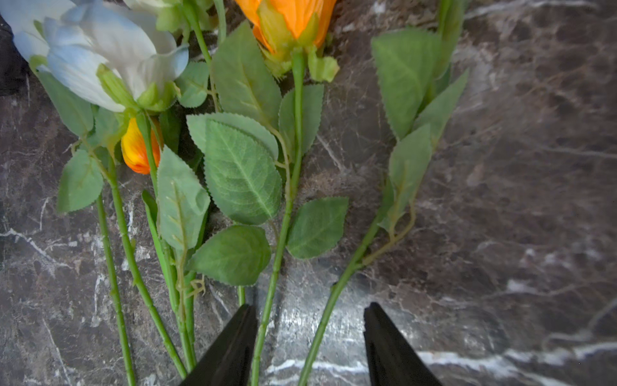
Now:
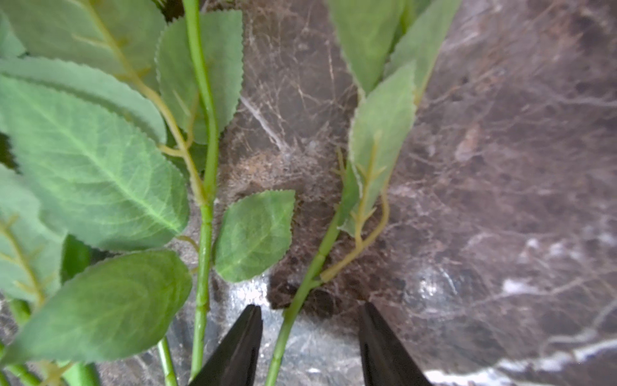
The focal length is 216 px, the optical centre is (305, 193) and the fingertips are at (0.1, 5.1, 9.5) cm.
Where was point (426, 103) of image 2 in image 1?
[445, 146]
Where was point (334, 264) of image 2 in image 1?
[372, 253]
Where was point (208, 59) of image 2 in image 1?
[302, 112]
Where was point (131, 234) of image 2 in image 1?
[246, 212]
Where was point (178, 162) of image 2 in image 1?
[281, 171]
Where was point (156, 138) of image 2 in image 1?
[272, 156]
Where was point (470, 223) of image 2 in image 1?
[478, 232]
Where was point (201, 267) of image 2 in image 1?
[279, 244]
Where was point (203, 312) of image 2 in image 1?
[275, 279]
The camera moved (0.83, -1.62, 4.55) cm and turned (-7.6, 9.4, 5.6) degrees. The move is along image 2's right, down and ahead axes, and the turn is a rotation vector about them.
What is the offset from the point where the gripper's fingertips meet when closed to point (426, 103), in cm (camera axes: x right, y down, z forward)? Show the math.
Match in image 1: (445, 146)
Lens distortion: small
Without the rotation = (445, 146) rotated by (7.6, -9.4, -5.6) degrees = (397, 109)
Parallax in x = 397 - 426 = -29 px
Pixels from centre = 397 - 305 = 92 px
Depth = (focal length · move right - pixels from centre · move ahead) / parallax = (216 · 0.83 - 92 · 4.55) / (-29) = (179.28 - 418.6) / (-29) = -239.32 / (-29) = 8.3 cm
Right of the camera ≈ 4.6 cm
Down from the camera ≈ -3.2 cm
From the fingertips = (right, down, depth) - fingertips = (4.6, -3.2, 8.3) - (0.1, 5.1, 9.5) = (4.5, -8.3, -1.2) cm
Is that point where the fingertips would close? no
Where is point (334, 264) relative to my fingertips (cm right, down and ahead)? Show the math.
Match in image 1: (372, 253)
Lens distortion: small
Without the rotation = (372, 253) rotated by (7.6, -9.4, -5.6) degrees = (337, 217)
Parallax in y = 217 - 264 = -47 px
Pixels from centre = 217 - 193 = 24 px
Depth = (focal length · move down - pixels from centre · move ahead) / parallax = (216 · (-1.62) - 24 · 4.55) / (-47) = (-349.92 - 109.2) / (-47) = -459.12 / (-47) = 9.8 cm
Right of the camera ≈ 1.3 cm
Down from the camera ≈ 3.0 cm
From the fingertips = (right, down, depth) - fingertips = (1.3, 3.0, 9.8) - (0.1, 5.1, 9.5) = (1.2, -2.1, 0.3) cm
Is that point where the fingertips would close? maybe
